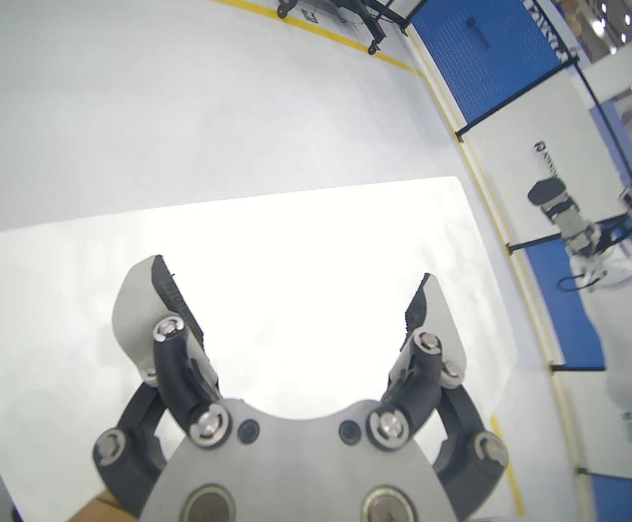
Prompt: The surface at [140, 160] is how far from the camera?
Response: 0.82 m

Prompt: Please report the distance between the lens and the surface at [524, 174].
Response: 2.28 m

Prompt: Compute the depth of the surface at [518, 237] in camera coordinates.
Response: 2.50 m

